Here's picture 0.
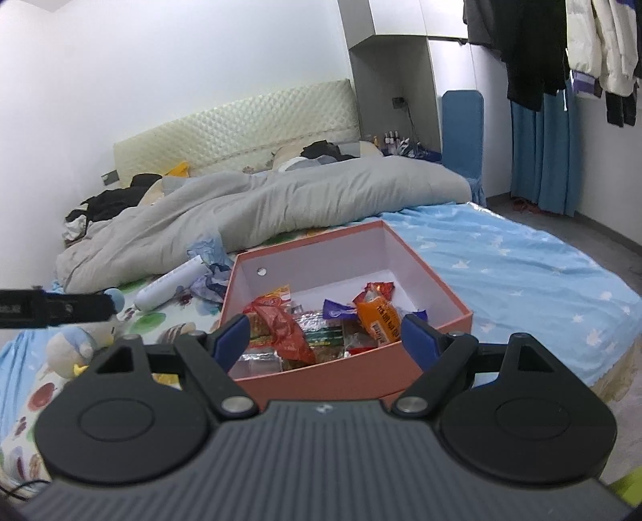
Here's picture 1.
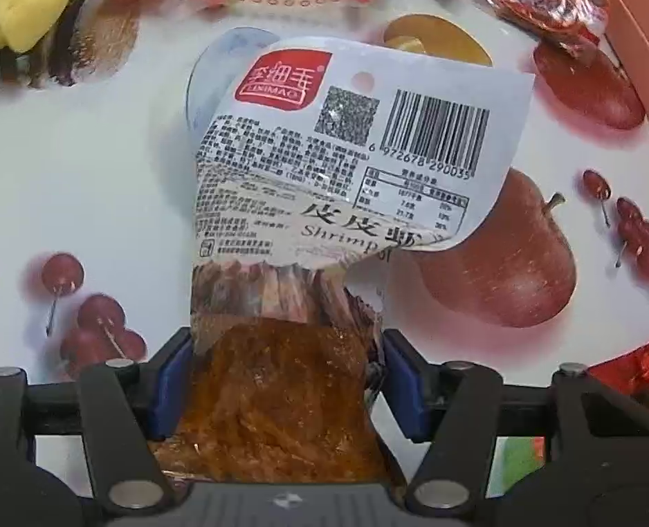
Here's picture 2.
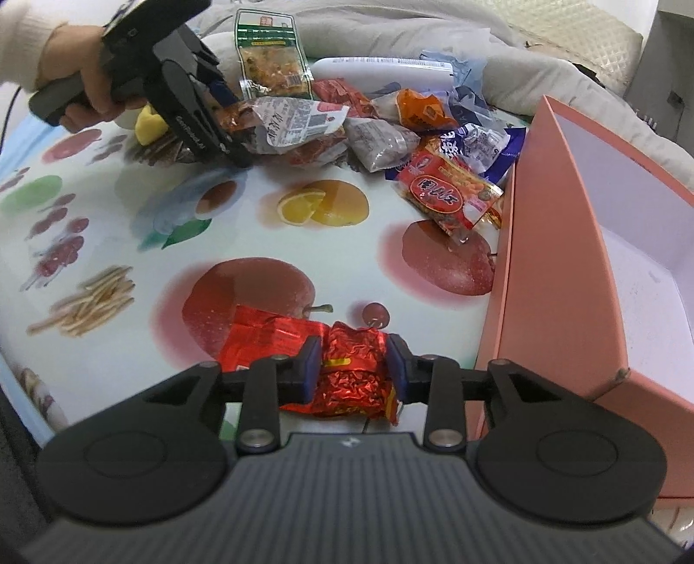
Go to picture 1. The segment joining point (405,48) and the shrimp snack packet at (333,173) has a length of 0.16 m.
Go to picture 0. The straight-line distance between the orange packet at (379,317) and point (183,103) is 2.11 m.
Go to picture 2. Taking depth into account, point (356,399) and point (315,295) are 0.09 m apart.
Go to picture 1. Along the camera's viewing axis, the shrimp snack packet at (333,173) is 0.15 m out.
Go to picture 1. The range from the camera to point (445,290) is 0.21 m.
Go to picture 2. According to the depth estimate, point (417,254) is 0.25 m from the camera.
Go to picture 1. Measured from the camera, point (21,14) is 0.20 m away.
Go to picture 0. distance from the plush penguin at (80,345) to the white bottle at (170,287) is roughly 0.28 m
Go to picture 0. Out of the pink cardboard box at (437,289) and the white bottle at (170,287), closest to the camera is the pink cardboard box.
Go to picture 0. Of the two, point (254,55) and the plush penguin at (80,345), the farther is point (254,55).
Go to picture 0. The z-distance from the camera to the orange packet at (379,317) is 0.36 m.
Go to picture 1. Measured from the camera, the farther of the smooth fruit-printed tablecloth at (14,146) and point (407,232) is the smooth fruit-printed tablecloth at (14,146).
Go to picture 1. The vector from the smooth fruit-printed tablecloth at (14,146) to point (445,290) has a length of 0.21 m.
